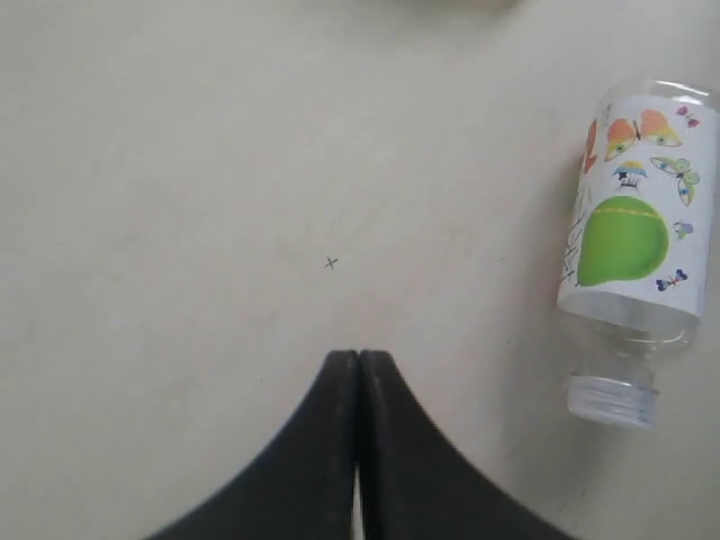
### Is the spot at pixel (x=556, y=363) more distant from the camera than 0.2 m?
Yes

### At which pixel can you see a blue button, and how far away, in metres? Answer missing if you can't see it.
missing

### Camera-to-spot at pixel (x=673, y=173) range?
0.279 m.

